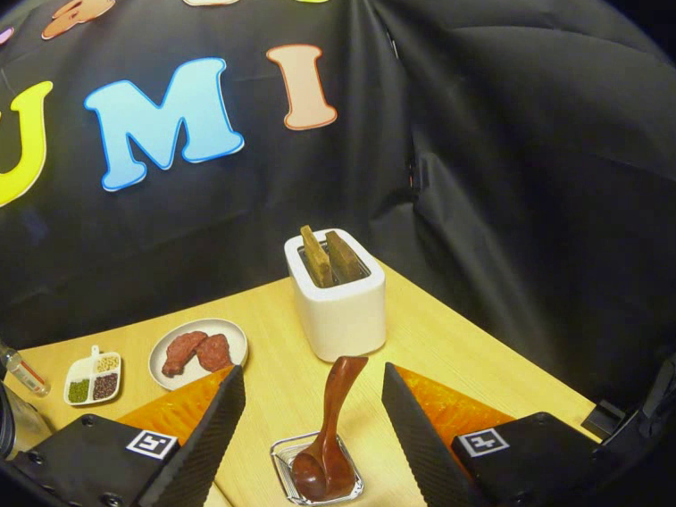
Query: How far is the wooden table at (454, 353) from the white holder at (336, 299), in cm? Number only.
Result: 23.6
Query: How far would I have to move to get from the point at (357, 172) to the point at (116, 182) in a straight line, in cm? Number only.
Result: 68.0
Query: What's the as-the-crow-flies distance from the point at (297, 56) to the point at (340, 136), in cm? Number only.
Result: 31.4
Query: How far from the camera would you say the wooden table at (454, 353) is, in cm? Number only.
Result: 42.1
